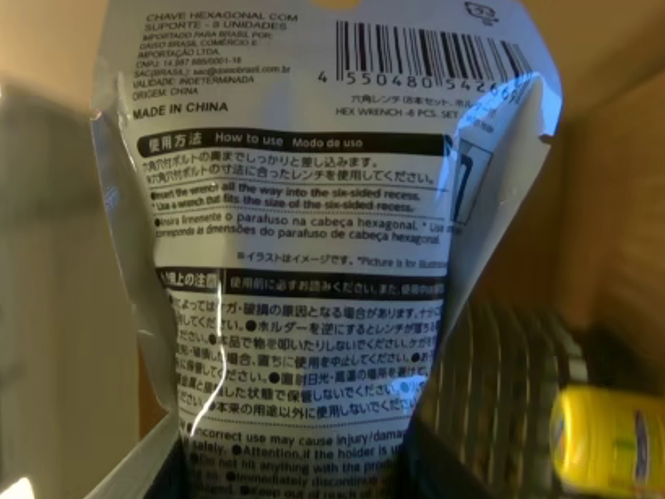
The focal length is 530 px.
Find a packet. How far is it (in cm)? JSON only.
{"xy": [322, 148], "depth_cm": 7.5}
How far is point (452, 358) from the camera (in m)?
0.441
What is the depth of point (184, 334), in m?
0.077
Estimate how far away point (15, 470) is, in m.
2.345
